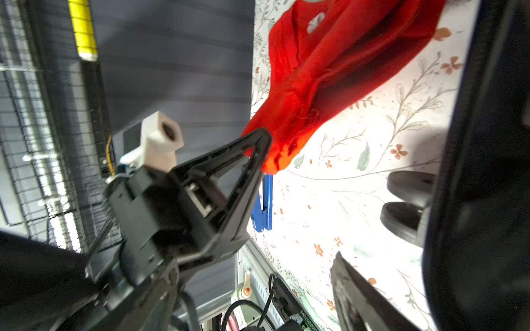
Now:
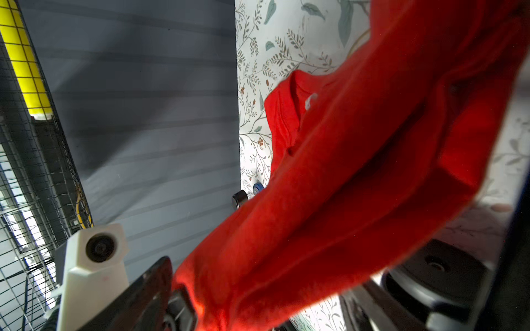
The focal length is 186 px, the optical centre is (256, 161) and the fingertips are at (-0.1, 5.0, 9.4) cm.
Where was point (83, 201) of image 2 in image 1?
[112, 144]
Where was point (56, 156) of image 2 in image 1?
[96, 95]
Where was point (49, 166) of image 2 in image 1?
[89, 103]
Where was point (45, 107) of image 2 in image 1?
[92, 48]
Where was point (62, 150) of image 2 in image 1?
[101, 91]
